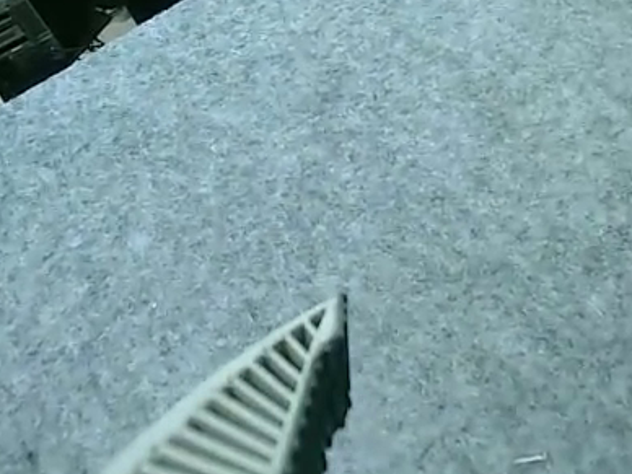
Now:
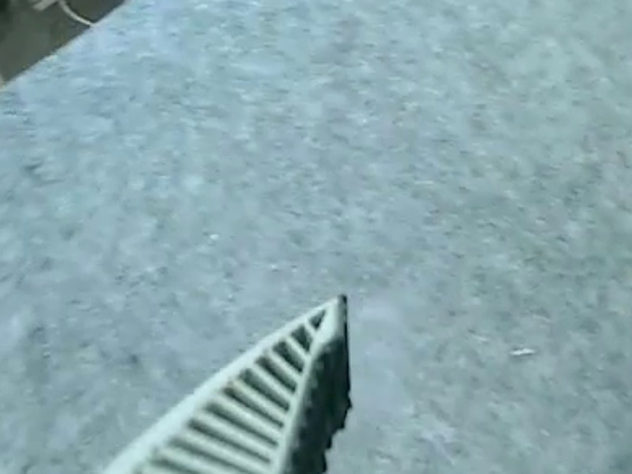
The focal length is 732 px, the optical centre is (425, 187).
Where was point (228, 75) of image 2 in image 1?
[196, 125]
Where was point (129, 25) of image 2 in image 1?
[95, 73]
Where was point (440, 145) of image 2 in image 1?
[434, 203]
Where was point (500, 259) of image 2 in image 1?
[503, 340]
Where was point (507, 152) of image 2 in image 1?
[514, 211]
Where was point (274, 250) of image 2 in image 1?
[224, 322]
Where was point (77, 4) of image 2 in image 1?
hidden
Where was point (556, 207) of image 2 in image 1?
[574, 277]
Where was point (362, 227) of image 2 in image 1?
[334, 296]
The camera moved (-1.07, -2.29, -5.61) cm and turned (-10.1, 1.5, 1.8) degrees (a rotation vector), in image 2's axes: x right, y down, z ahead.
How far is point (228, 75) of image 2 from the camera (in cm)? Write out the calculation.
In image 1: (196, 125)
Lens distortion: small
With the camera's turn undone = (196, 125) rotated by (10.1, -1.5, -1.8) degrees = (163, -2)
Shift in y = -2 - 75 = -77 px
Pixels from centre = -2 - 187 = -189 px
Depth = (focal length * move down - pixels from centre * move ahead) / shift = (732 * (-2.29) - (-189) * (-5.61)) / (-77) = (-1676.28 - 1060.29) / (-77) = -2736.57 / (-77) = 35.5 cm
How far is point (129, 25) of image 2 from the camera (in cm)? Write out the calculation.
In image 1: (95, 73)
Lens distortion: small
With the camera's turn undone = (95, 73) rotated by (10.1, -1.5, -1.8) degrees = (51, -55)
Shift in y = -55 - 25 = -80 px
Pixels from centre = -55 - 187 = -242 px
Depth = (focal length * move down - pixels from centre * move ahead) / shift = (732 * (-2.29) - (-242) * (-5.61)) / (-80) = (-1676.28 - 1357.62) / (-80) = -3033.9 / (-80) = 37.9 cm
